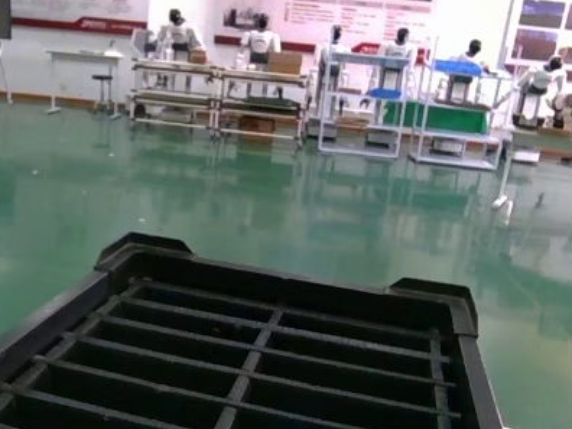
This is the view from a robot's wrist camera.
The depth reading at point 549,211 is 4.72 meters.
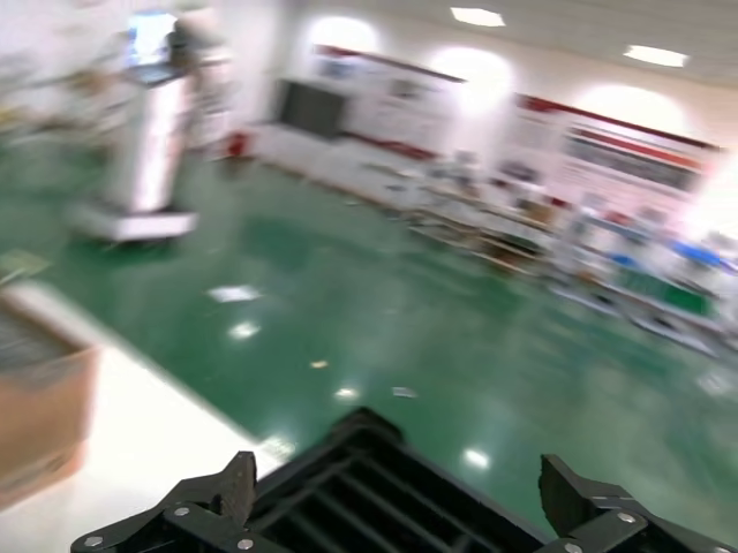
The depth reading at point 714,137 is 4.99 meters.
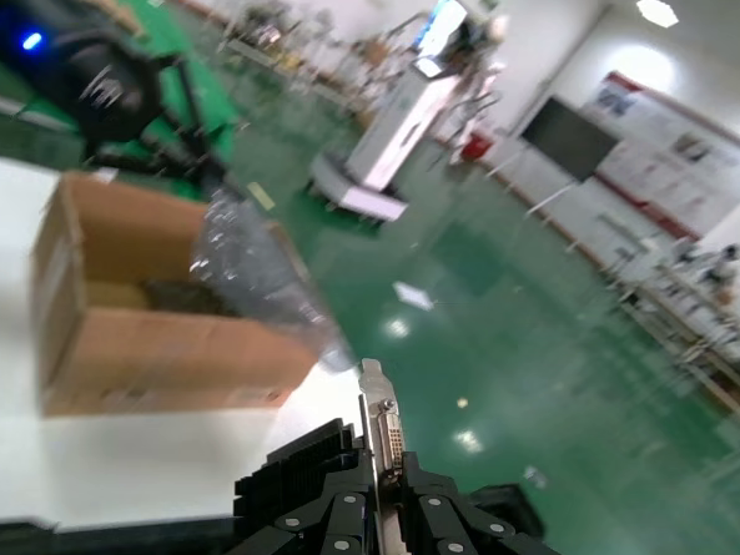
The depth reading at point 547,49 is 7.32 meters.
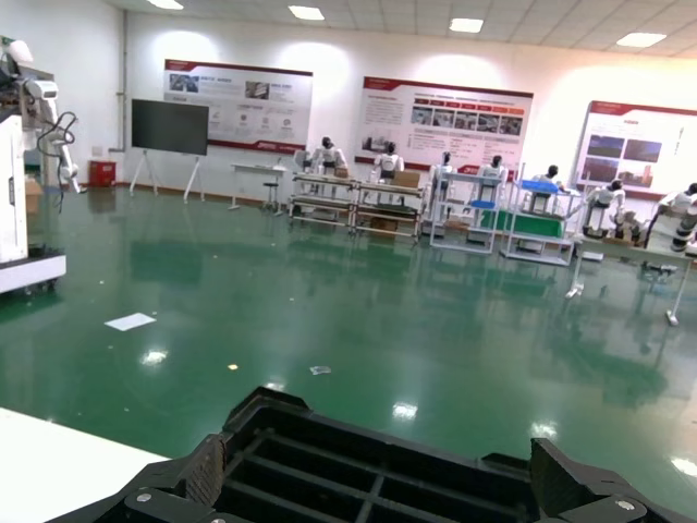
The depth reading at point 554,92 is 6.03 meters.
